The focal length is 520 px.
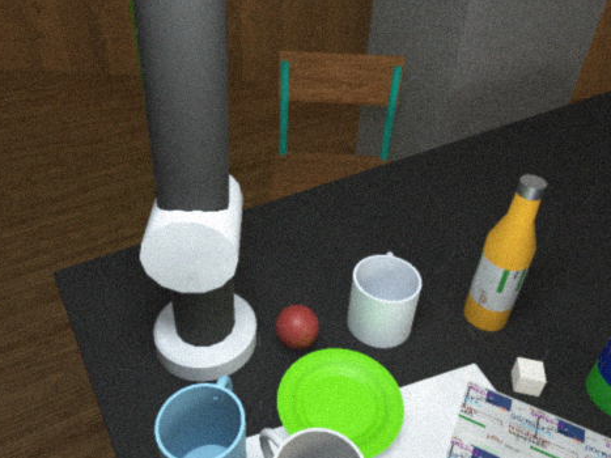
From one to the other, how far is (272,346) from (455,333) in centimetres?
25.5

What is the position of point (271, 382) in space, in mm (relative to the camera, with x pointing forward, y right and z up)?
(658, -42, -191)

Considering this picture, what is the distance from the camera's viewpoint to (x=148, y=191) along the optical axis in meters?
2.51

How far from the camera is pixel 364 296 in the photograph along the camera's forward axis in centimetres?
66.8

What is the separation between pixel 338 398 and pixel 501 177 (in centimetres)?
63.0

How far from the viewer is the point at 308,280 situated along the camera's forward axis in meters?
0.80

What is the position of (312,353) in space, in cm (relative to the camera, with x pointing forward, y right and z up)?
(67.7, 0.8, -16.0)

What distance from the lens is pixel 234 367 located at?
2.160 feet

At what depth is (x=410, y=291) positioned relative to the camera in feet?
2.38

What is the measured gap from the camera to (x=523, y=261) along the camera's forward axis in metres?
0.66

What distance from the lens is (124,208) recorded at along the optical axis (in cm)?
239.7

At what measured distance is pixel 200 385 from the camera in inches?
20.47

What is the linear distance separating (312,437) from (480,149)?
0.82 m

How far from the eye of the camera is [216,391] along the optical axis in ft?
1.72

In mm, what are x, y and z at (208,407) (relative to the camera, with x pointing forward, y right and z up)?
(543, -99, -183)
